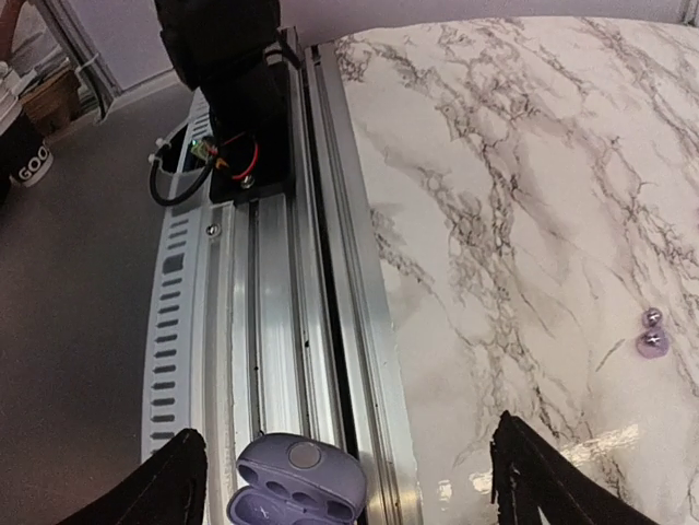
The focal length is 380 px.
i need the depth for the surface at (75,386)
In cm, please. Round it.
23 centimeters
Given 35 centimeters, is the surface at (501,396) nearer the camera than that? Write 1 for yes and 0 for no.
1
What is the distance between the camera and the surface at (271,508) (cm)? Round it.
16 centimeters
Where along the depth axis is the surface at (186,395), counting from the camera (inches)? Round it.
8 inches
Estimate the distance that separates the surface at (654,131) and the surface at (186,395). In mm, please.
431 millimeters
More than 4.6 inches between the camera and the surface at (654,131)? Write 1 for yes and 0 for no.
1
